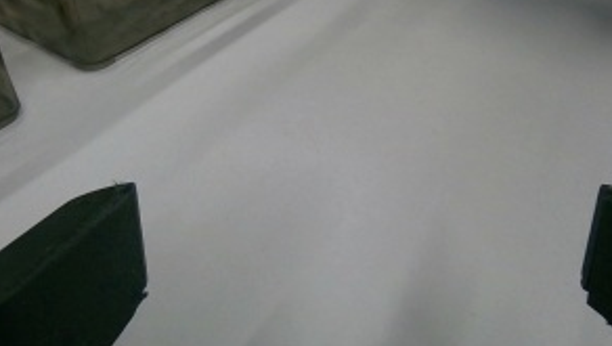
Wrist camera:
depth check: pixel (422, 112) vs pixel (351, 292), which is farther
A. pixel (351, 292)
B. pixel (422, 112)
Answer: B.
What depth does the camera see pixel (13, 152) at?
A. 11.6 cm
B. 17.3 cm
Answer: B.
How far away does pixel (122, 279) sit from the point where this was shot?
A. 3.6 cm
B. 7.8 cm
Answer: B.
